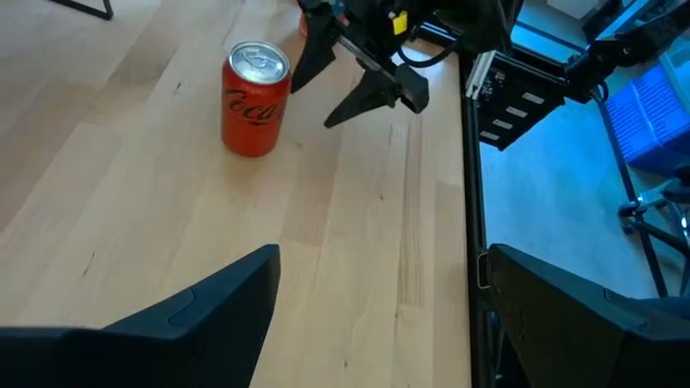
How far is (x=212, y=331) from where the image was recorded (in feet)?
0.22

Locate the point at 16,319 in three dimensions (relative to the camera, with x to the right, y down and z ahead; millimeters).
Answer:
(-268, 98, 279)

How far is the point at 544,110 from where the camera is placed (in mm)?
704

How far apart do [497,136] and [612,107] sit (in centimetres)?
210.6

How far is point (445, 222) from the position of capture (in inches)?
18.08

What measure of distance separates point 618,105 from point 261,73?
8.857 ft

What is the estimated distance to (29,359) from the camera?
3.6 cm

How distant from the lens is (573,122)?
2092mm

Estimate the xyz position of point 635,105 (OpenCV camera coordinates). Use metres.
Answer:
(1.769, -0.570, 2.124)

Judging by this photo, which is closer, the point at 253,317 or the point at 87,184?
the point at 253,317

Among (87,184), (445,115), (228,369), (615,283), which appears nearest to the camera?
(228,369)

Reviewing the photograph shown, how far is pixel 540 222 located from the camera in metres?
1.62

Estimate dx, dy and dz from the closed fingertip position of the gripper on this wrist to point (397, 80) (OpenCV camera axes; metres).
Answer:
(0.037, -0.132, 0.227)

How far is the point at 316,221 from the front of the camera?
15.78 inches

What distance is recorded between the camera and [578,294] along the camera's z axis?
0.230 ft

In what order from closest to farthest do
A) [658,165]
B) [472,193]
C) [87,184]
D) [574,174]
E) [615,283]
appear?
[87,184] → [472,193] → [615,283] → [574,174] → [658,165]

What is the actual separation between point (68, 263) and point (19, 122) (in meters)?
0.16

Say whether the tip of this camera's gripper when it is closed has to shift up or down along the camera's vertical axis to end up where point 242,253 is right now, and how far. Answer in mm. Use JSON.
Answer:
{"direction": "down", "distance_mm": 39}

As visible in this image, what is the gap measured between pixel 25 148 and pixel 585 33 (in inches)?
135.34

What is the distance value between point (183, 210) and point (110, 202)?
0.07 metres

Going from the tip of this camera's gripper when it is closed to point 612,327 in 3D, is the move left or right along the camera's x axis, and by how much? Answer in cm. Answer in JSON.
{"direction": "right", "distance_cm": 3.6}

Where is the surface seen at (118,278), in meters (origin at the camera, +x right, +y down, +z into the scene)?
(-0.209, 0.073, 0.314)

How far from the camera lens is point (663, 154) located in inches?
77.81

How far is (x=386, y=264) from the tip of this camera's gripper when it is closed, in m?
0.30

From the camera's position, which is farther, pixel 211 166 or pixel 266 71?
pixel 211 166

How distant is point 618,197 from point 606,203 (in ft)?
0.39
